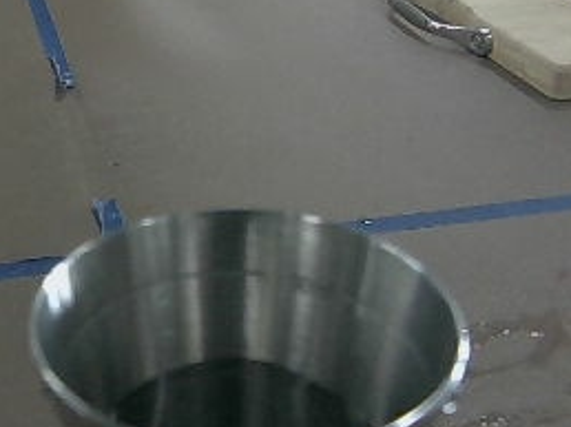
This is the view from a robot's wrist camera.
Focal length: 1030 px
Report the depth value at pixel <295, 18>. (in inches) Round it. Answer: approximately 23 in
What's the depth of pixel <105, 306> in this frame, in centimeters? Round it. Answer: approximately 13 cm
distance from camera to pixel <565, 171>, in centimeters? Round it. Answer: approximately 42 cm
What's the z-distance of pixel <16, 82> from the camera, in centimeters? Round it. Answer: approximately 49 cm
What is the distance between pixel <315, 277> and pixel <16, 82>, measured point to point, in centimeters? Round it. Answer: approximately 38 cm
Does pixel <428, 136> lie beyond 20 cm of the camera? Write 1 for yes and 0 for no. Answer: 1
